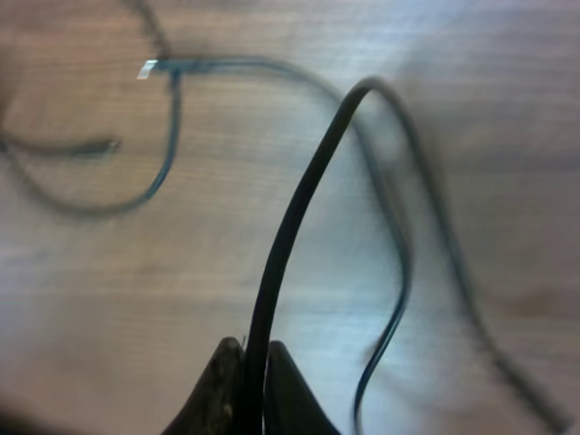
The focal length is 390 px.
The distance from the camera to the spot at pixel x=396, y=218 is 0.216 metres.
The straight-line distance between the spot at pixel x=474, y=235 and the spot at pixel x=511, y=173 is 0.035 metres.
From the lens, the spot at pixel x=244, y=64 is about 0.210 metres away.
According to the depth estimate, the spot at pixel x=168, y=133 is 0.236 metres from the camera.
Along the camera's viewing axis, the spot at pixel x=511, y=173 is 0.194 metres out.
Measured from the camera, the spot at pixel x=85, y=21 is 0.226 metres away.
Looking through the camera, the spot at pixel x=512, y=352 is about 0.224 metres away.
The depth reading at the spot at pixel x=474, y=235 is 0.208 metres.
